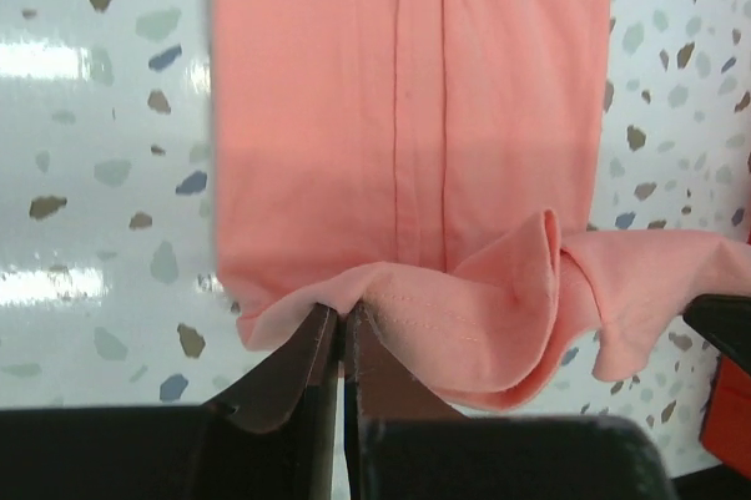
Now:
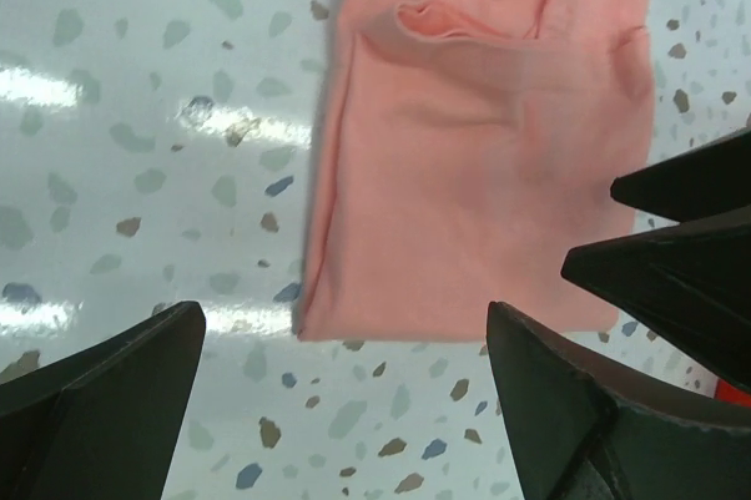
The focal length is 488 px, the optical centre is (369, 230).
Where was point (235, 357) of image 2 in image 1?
[138, 257]
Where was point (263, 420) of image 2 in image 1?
[182, 327]
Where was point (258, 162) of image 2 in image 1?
[135, 30]
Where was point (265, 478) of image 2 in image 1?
[192, 389]
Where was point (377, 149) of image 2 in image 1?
[279, 7]
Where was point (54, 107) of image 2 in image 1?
out of view
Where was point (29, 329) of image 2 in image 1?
out of view
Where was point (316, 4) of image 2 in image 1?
out of view
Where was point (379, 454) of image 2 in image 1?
hidden
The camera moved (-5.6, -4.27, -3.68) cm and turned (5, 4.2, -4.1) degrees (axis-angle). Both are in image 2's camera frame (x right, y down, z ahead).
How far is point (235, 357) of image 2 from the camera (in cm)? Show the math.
Same point in image 1: (138, 257)
Lens distortion: small
With the camera's turn undone = (138, 257) rotated by (-5, -4.2, 4.1) degrees = (88, 283)
Shift in x = 88 − 235 = -147 px
Pixels from centre = 88 − 369 = -281 px
Depth = (focal length × move right − pixels from centre × move ahead) / shift = (488 × (-5.6) − (-281) × (-3.68)) / (-147) = (-2732.8 − 1034.08) / (-147) = -3766.88 / (-147) = 25.6 cm
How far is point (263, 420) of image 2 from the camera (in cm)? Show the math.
Same point in image 1: (182, 327)
Lens distortion: small
With the camera's turn undone = (182, 327) rotated by (-5, -4.2, 4.1) degrees = (127, 360)
Shift in x = 127 − 263 = -136 px
Pixels from centre = 127 − 369 = -242 px
Depth = (focal length × move right − pixels from centre × move ahead) / shift = (488 × (-5.6) − (-242) × (-3.68)) / (-136) = (-2732.8 − 890.56) / (-136) = -3623.36 / (-136) = 26.6 cm
